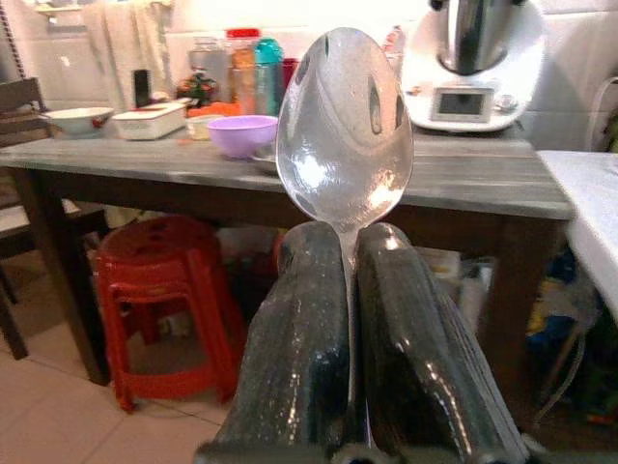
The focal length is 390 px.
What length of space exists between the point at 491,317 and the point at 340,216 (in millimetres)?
547

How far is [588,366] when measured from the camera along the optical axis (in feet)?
2.825

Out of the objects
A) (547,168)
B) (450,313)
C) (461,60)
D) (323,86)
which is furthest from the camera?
(461,60)

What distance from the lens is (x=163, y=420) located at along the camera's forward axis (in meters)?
0.995

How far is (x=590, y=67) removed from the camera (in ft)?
3.081

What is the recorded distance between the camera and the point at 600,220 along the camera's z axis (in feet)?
1.415

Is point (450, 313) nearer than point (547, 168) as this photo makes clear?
Yes

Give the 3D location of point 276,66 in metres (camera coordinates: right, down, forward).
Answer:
(-0.075, -0.379, 0.927)

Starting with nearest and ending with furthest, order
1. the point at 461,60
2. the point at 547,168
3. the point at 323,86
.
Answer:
the point at 323,86 → the point at 547,168 → the point at 461,60

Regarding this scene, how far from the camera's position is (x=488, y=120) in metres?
0.782

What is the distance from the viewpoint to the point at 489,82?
806 mm

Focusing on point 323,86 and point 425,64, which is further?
point 425,64

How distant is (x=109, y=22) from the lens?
1.250 meters

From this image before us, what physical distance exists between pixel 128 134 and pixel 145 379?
23.12 inches

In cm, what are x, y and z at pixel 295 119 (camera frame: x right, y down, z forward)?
(-0.4, -3.3, 11.9)

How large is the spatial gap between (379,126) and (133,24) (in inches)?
55.33

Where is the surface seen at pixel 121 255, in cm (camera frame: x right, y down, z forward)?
(-42.8, 6.6, 89.7)

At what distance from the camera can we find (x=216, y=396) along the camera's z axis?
1.058 meters

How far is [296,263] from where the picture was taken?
0.251 ft

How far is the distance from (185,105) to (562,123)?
3.163 ft

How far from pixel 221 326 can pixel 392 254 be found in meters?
0.959

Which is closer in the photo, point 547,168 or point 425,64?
point 547,168

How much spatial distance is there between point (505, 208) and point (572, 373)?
0.641 m
